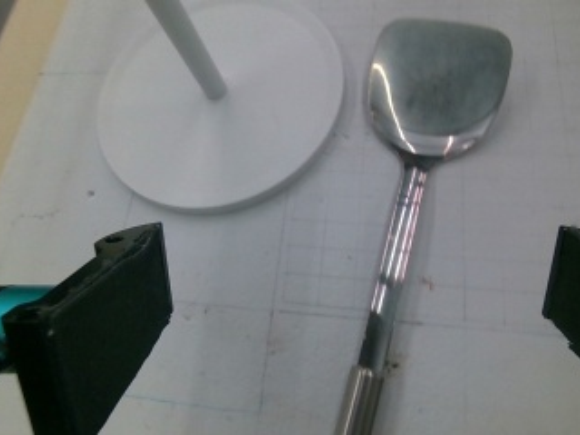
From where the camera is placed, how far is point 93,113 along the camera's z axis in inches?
14.09

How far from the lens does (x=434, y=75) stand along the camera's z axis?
28.7cm

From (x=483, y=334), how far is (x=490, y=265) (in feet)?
0.145

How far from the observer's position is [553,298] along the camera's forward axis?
0.298 feet

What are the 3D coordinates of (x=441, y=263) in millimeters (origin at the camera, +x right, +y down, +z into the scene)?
(100, 31, 254)

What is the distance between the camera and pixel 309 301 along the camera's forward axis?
0.264 m

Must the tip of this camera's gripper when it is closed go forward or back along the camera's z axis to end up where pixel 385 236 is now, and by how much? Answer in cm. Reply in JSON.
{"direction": "forward", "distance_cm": 15.6}

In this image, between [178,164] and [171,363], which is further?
[178,164]

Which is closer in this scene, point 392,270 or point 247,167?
point 392,270

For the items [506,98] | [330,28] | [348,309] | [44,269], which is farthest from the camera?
[330,28]

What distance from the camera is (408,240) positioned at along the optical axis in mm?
263

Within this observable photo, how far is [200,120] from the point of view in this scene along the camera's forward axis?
318 millimetres

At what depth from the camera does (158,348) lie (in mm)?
275

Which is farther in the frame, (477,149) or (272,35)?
(272,35)

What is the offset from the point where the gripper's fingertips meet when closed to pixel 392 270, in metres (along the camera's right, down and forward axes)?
(0.051, 0.028, 0.146)

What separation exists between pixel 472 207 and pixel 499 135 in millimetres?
61

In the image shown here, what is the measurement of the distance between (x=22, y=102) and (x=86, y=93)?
0.066m

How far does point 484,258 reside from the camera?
249 millimetres

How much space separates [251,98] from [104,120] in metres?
0.125

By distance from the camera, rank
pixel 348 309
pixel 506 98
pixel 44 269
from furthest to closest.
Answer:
pixel 44 269, pixel 506 98, pixel 348 309

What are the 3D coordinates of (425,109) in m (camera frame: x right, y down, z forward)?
(0.099, -0.079, 0.281)

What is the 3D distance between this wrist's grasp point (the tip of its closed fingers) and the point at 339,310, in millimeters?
156

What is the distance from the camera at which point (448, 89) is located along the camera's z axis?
281 millimetres

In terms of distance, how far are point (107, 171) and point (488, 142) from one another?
0.980ft

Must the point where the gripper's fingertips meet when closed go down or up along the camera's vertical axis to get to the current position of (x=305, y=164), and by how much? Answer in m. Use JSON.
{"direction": "up", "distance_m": 0.047}

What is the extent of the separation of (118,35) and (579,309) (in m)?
0.425

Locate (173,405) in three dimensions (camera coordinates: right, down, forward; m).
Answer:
(-0.076, 0.122, 0.261)
